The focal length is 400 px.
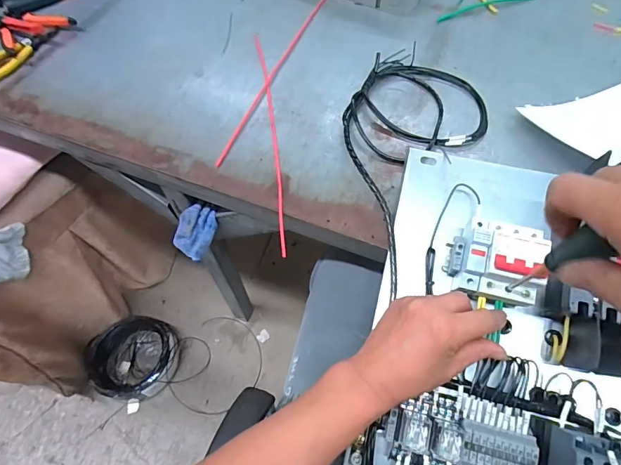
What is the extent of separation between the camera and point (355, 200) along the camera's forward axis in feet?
1.66

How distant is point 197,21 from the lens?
0.72 m

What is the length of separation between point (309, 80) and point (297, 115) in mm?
77

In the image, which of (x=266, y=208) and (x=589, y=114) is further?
(x=589, y=114)

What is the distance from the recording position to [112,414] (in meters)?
0.95

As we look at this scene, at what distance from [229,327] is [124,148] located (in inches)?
24.18

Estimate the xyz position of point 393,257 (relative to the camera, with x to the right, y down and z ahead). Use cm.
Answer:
(9.6, 2.8, 45.4)

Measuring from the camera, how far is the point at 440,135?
56.2 centimetres

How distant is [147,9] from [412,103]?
0.54 metres

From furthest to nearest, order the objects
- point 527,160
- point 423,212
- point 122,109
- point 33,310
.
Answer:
point 33,310 → point 122,109 → point 527,160 → point 423,212

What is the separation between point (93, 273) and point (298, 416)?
74.1 centimetres

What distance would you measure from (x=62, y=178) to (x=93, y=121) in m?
0.25

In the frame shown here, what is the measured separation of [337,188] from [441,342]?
245 mm

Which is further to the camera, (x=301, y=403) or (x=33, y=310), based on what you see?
(x=33, y=310)

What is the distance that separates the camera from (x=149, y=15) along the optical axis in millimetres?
743

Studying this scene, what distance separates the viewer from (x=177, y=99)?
61.1 cm

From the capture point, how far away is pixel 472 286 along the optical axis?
1.315 ft

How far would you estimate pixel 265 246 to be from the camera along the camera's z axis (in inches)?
46.42

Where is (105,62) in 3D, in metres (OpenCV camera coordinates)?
(-0.335, -0.279, 0.658)

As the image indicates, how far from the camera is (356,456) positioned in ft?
1.33

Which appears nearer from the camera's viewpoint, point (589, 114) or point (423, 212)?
point (423, 212)

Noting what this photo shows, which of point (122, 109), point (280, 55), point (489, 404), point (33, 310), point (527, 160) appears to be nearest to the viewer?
point (489, 404)

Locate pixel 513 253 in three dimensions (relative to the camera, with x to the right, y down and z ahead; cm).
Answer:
(19.6, 2.0, 37.8)
